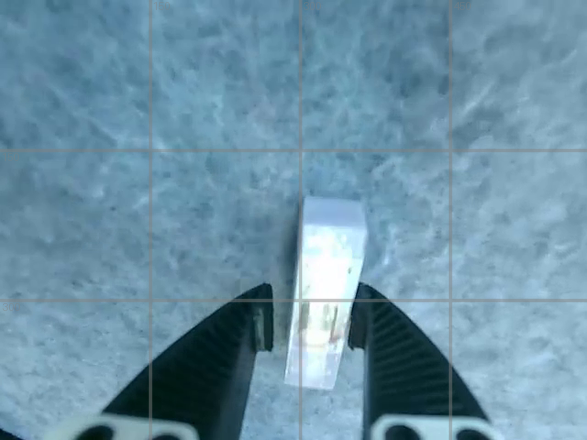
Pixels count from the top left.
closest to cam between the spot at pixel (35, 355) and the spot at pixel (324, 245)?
The spot at pixel (324, 245)
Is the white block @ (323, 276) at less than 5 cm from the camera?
No
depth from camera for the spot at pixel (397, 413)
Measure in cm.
About 7.9 cm
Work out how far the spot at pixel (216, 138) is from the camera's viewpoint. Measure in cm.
About 10.0 cm
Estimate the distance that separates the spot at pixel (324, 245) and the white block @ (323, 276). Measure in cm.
About 1.0 cm
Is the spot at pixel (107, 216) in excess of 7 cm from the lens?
Yes
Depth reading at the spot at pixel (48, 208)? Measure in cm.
About 11.4 cm
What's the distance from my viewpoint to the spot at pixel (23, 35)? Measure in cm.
About 8.8 cm
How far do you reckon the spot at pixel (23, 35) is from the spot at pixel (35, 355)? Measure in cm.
About 11.3 cm
